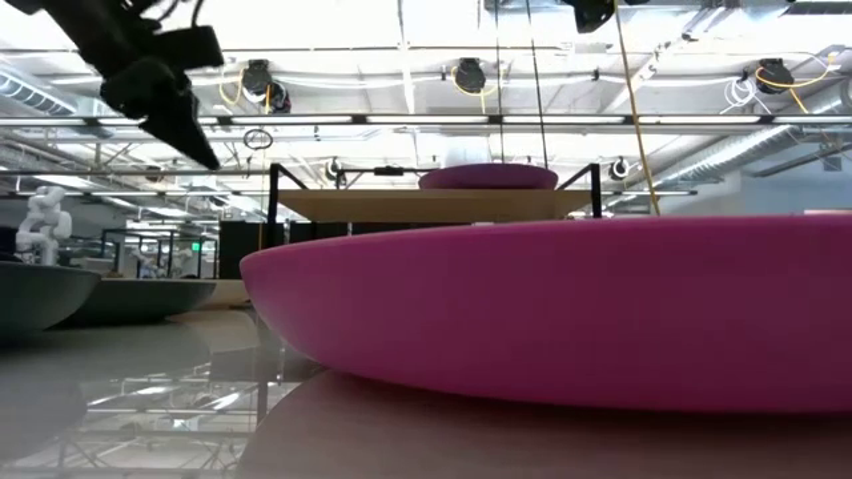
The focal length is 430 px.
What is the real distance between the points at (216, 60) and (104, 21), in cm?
9.4
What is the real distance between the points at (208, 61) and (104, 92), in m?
0.126
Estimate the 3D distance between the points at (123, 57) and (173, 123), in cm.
6.7
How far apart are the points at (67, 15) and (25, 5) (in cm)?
4.3
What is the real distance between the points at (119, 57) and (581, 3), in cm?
42.5
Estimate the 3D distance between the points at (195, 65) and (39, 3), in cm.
13.2
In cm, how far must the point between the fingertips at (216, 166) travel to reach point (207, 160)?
1.3
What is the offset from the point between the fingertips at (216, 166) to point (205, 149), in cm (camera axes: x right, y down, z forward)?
-0.4, -1.5, -1.5
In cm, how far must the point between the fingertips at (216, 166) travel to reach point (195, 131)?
4.2
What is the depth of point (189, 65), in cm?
44.7
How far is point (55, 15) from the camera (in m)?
0.391
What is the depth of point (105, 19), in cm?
39.3
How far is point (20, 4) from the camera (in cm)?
38.5
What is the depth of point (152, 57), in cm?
35.4
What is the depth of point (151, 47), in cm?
40.6
